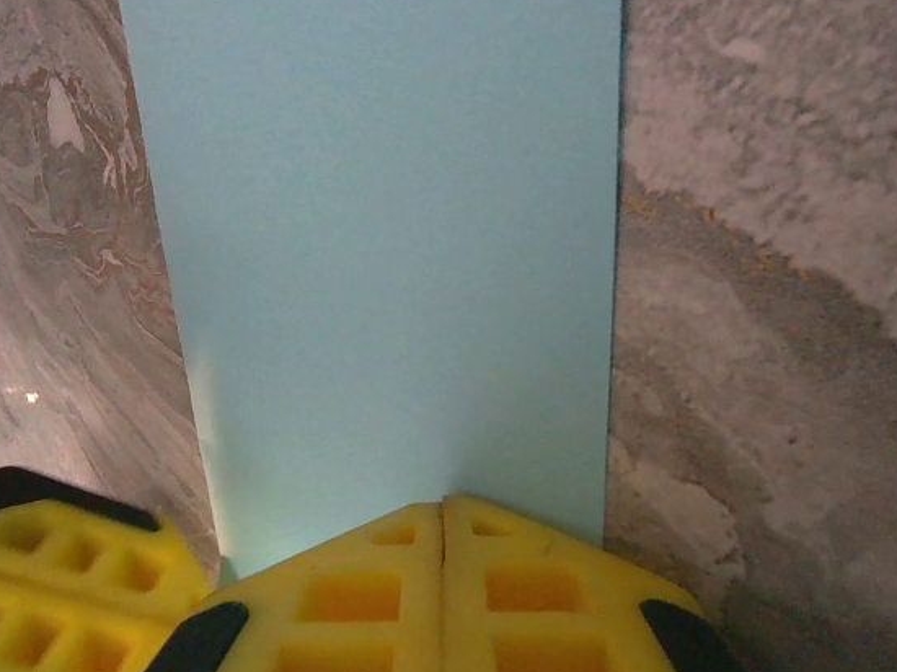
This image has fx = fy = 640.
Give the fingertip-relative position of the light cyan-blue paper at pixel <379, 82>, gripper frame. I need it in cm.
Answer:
0.9 cm to the left / 6.1 cm up / 2.0 cm forward
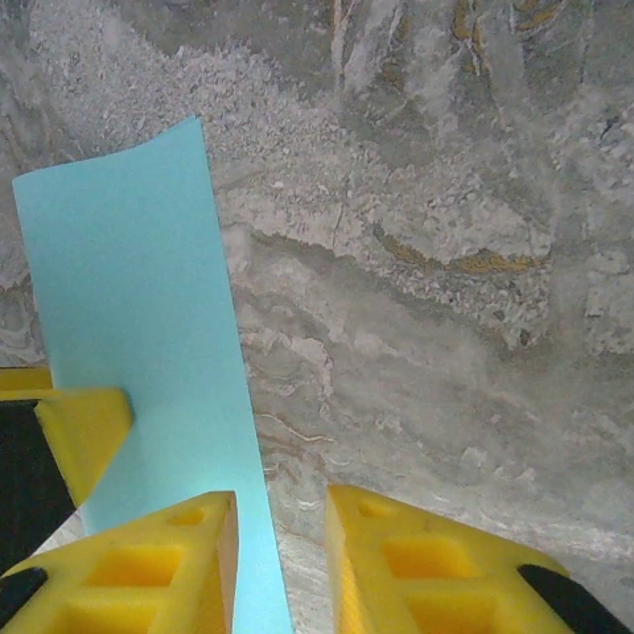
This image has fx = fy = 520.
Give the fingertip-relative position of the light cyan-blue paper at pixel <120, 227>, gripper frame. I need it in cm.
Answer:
6.0 cm to the left / 1.9 cm up / 12.3 cm forward
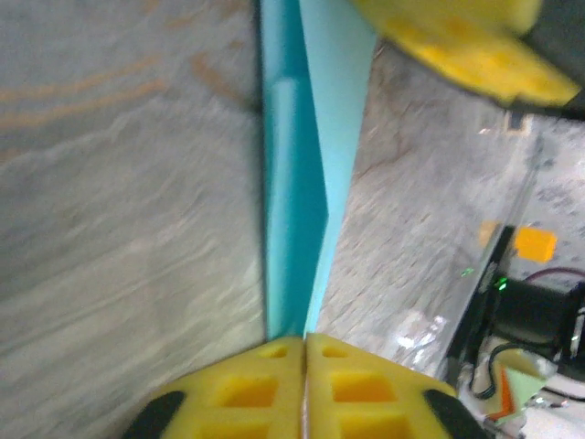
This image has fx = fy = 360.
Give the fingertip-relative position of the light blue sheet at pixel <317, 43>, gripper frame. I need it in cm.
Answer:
0.3 cm to the right / 7.3 cm up / 1.8 cm forward
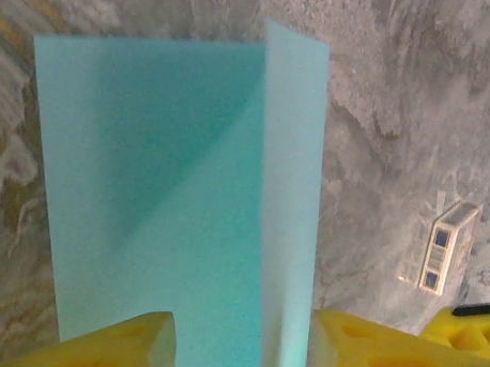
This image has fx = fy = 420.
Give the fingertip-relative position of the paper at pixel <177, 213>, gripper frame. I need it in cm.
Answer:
1.3 cm to the left / 2.8 cm up / 0.5 cm forward
